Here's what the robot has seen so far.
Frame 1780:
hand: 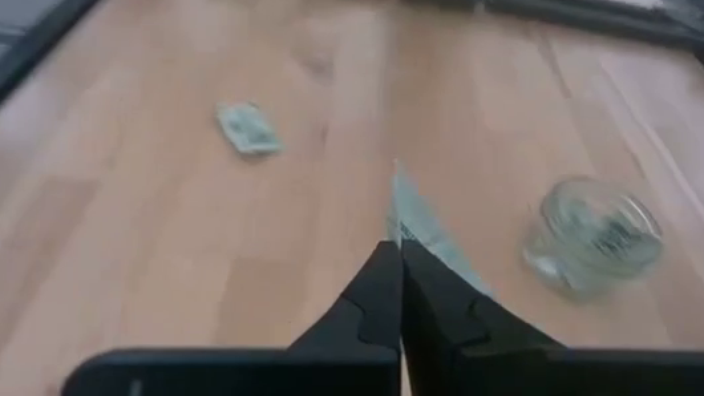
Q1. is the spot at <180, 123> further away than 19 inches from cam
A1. No

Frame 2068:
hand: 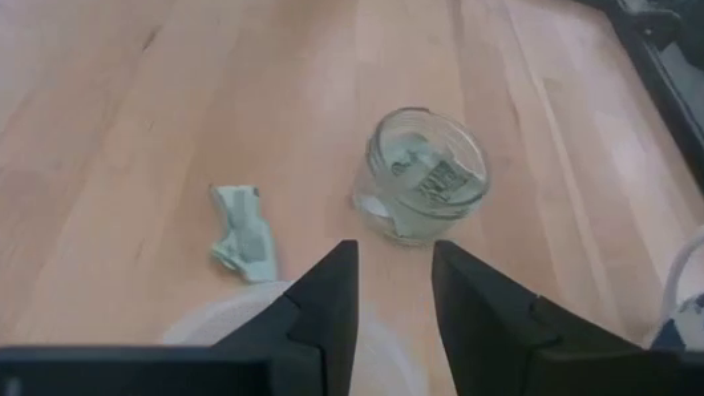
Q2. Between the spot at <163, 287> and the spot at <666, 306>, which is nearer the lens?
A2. The spot at <163, 287>

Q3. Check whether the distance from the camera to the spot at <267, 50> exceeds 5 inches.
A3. Yes

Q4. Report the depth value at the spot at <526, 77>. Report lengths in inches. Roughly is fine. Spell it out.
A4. Sixteen inches

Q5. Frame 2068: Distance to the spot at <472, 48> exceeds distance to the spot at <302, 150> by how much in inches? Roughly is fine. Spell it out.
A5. Five inches

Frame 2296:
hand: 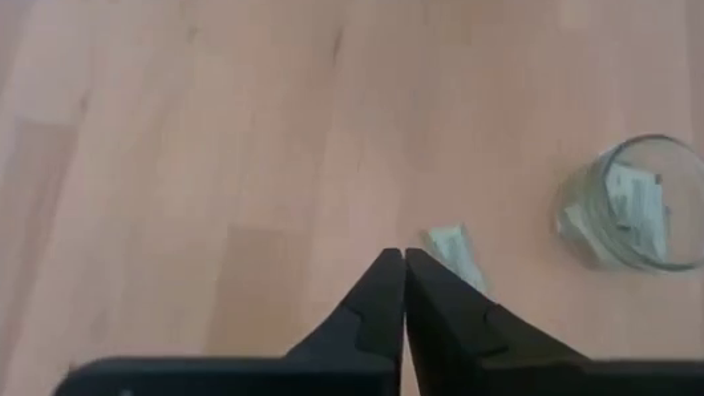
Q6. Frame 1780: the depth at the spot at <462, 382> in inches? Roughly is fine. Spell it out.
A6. Two inches

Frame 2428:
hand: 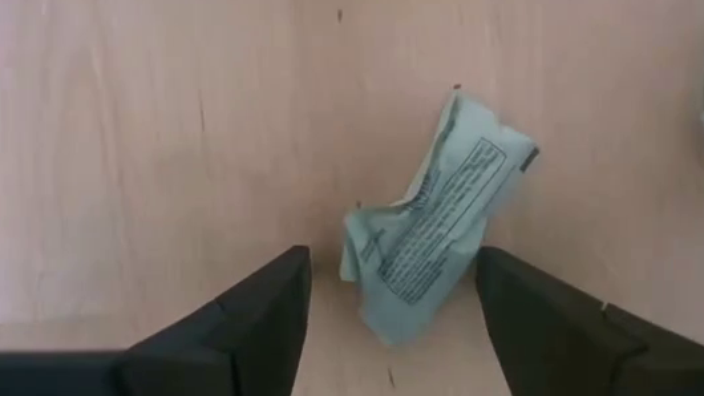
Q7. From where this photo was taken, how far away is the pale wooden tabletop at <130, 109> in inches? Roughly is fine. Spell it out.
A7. Four inches

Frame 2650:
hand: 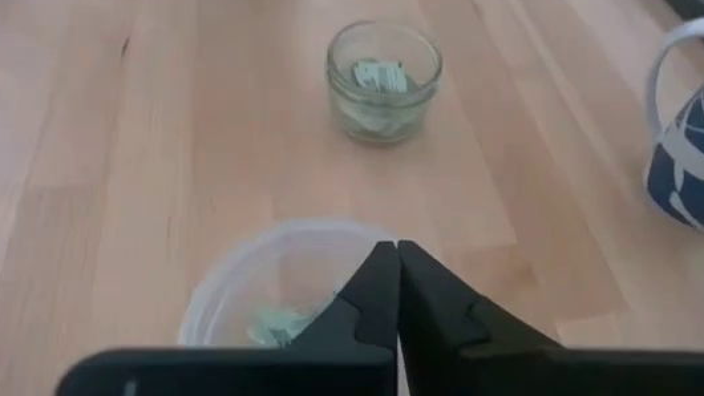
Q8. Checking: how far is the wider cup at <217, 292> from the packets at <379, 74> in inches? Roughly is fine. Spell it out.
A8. Seven inches

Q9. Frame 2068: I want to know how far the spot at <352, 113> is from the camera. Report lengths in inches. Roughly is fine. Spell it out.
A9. Twelve inches

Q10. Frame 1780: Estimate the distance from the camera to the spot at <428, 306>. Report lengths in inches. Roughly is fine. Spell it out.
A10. Three inches

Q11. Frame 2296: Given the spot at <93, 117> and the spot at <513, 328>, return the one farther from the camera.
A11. The spot at <93, 117>

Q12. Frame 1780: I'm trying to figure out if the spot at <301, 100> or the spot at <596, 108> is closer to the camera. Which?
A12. The spot at <301, 100>

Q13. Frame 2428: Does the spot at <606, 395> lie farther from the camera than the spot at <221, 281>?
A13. No

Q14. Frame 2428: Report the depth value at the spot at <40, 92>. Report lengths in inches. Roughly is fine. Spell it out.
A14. Four inches

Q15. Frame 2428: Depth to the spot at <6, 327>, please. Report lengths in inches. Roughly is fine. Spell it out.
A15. Four inches

